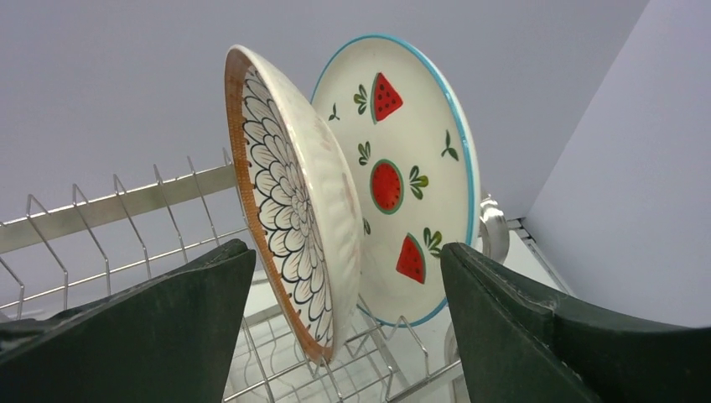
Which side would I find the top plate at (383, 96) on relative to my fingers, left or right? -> Easy: right.
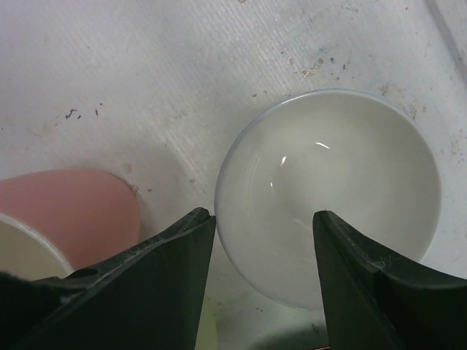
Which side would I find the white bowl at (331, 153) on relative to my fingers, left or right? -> Easy: right.
